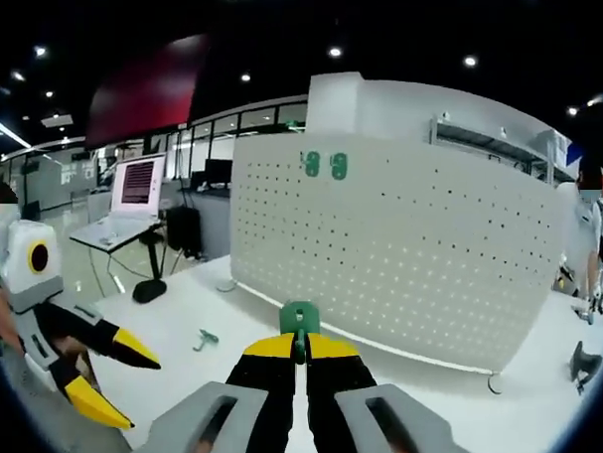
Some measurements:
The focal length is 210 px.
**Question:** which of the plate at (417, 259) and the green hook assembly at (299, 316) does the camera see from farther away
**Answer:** The plate.

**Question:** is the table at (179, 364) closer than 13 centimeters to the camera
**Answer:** No.

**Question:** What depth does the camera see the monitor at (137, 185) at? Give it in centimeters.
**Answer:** ~61.2 centimeters.

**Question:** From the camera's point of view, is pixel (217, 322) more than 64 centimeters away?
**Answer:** No.

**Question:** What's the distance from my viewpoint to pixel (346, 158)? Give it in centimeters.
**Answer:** ~32.6 centimeters.

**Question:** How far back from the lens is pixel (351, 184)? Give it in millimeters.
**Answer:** ~329 millimeters.

